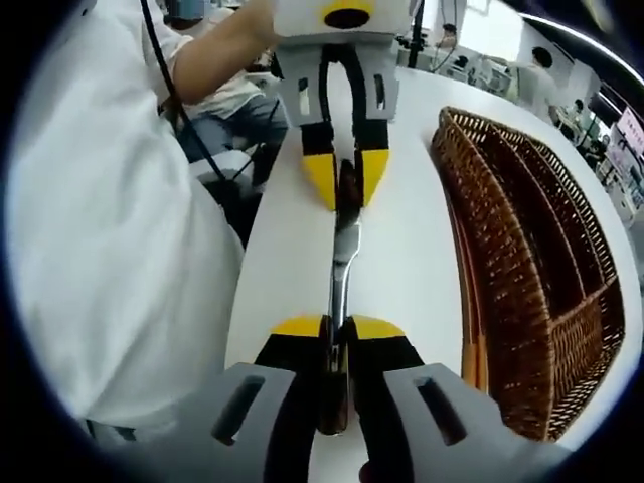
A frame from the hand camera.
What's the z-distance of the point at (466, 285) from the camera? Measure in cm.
Roughly 13.9 cm from the viewpoint.
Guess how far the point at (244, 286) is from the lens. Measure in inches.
5.3 in or so.
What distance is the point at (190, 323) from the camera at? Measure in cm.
It's roughly 11.1 cm from the lens.
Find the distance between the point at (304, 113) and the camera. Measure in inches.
5.2 in.
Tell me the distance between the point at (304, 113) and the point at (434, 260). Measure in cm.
They're about 14.6 cm apart.
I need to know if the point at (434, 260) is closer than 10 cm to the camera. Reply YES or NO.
NO.
